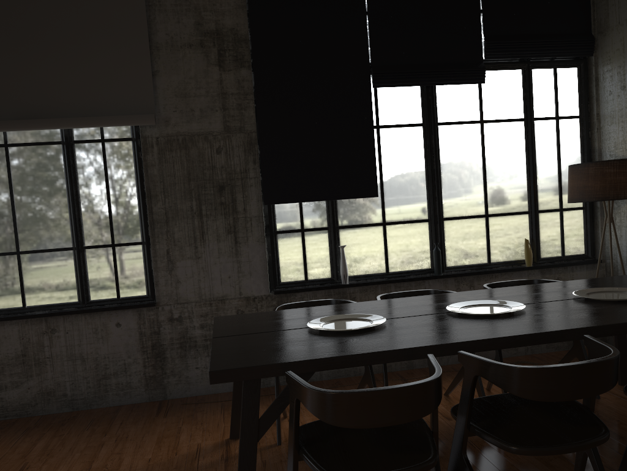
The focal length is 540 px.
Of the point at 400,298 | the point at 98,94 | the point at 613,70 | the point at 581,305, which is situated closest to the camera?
the point at 581,305

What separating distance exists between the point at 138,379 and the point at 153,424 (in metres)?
0.73

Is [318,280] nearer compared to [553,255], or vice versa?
[318,280]

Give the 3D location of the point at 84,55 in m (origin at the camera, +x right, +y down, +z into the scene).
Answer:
(-2.18, -1.87, 5.16)

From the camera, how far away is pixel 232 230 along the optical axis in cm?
551

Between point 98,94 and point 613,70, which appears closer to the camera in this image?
point 98,94

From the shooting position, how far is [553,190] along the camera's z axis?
618 centimetres

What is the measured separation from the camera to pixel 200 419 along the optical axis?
192 inches

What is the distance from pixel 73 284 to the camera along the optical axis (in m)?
5.39

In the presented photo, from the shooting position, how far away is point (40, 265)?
533cm

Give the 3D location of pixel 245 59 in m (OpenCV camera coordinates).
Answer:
(-0.68, -1.94, 5.44)

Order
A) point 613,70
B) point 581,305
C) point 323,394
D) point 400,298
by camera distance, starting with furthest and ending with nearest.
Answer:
1. point 613,70
2. point 400,298
3. point 581,305
4. point 323,394

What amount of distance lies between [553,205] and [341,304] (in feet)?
10.5

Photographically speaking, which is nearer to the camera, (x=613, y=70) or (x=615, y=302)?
(x=615, y=302)

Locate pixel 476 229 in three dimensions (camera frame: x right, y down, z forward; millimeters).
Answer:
(1819, -267, 6051)

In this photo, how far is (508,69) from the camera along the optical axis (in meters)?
6.01

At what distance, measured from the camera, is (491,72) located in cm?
598

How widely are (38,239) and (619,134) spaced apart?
6.11 metres

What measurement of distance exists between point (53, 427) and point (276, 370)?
3.23 meters

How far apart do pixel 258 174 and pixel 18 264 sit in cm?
250

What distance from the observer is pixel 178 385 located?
551cm

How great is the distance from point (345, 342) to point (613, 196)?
3.50 meters

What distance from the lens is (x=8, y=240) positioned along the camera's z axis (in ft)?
17.3
